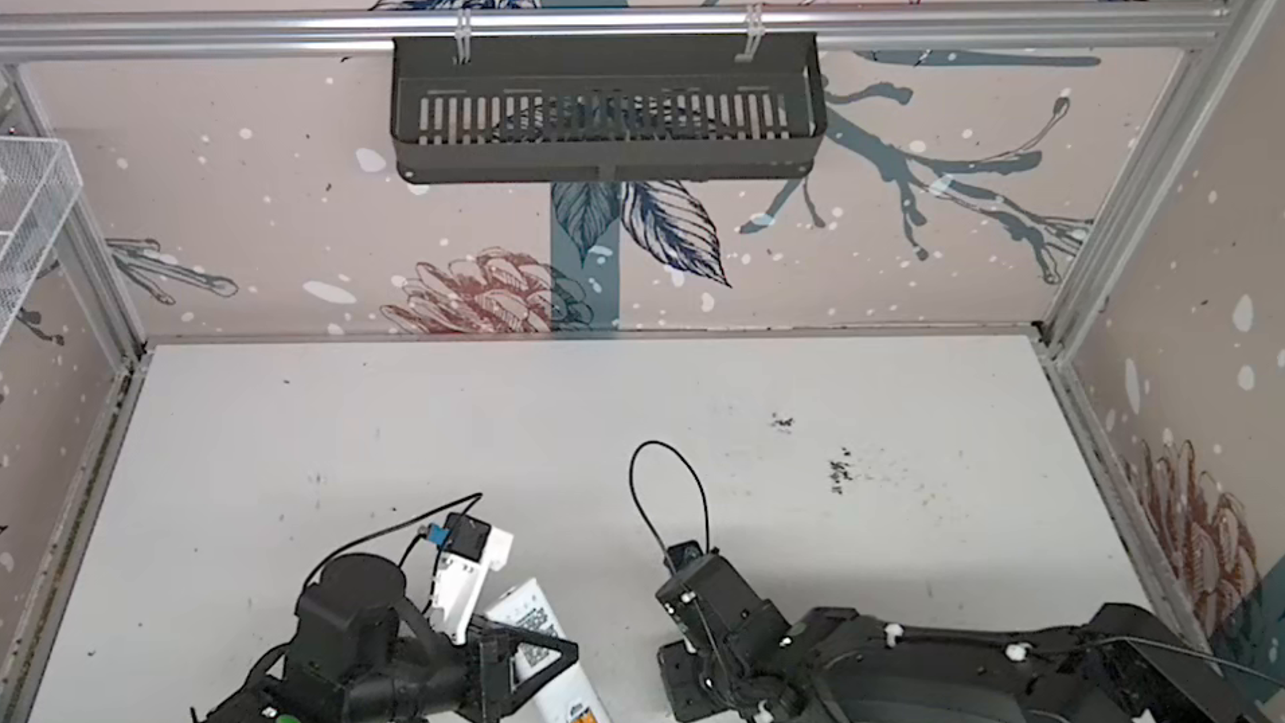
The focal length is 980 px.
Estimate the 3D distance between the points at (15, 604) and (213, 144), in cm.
54.8
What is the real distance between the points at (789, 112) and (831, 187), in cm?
19.8
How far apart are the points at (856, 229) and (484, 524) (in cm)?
69.1
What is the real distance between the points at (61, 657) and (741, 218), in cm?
89.3
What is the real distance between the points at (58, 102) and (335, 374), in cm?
42.4
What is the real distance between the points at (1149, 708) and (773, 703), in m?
0.230
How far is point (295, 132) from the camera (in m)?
1.092
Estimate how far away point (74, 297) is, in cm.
120.3
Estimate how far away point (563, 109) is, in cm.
109.6
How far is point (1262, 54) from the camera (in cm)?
95.2
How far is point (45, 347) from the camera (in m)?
1.136
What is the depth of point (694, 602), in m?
0.754
